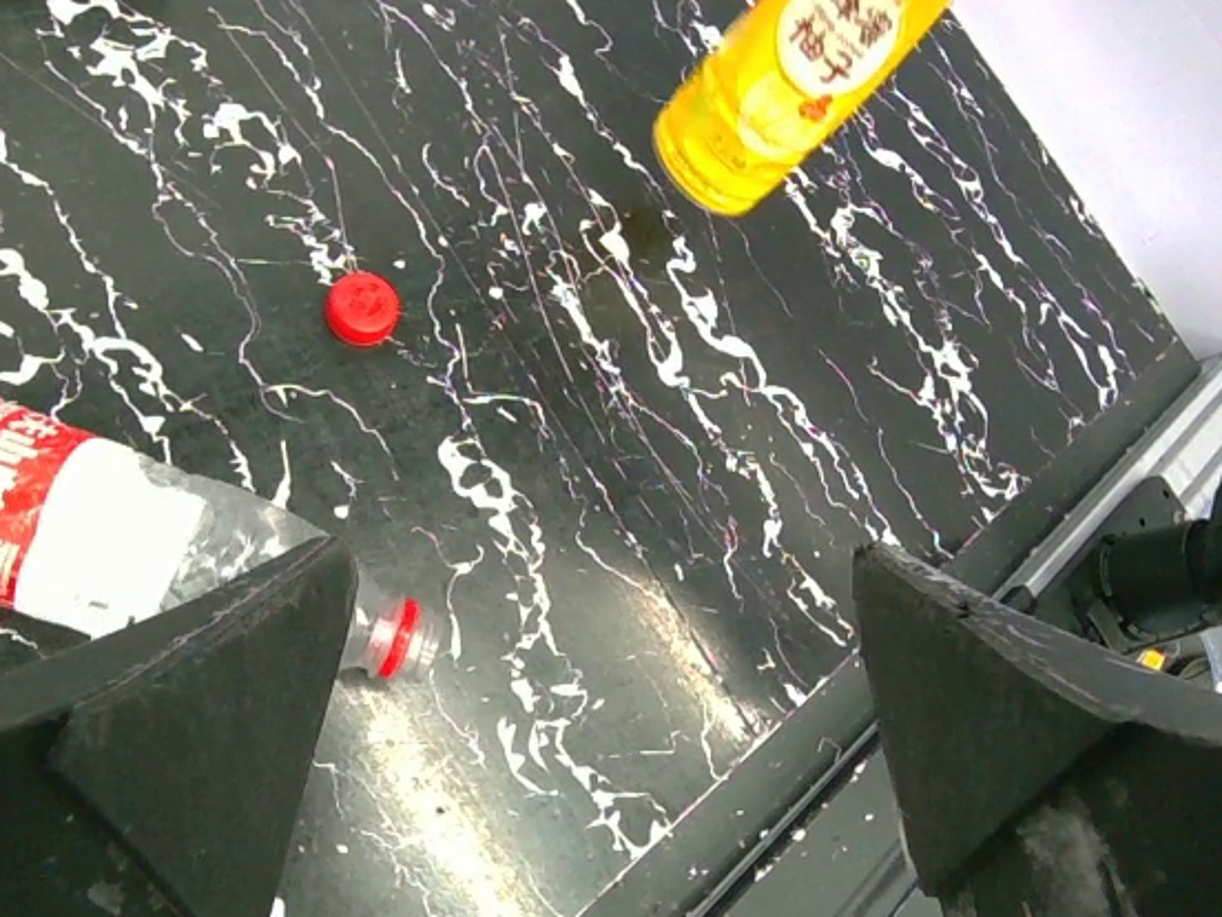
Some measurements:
Q1. Find the distance between the bottle at (833, 27) and the red cap at (361, 311). [inches]
A1. 9.3 in

Q2. depth of the red cap at (361, 311)
[inches]
A2. 15.3 in

Q3. The red cap at (361, 311) width (inches)?
A3. 1.3 in

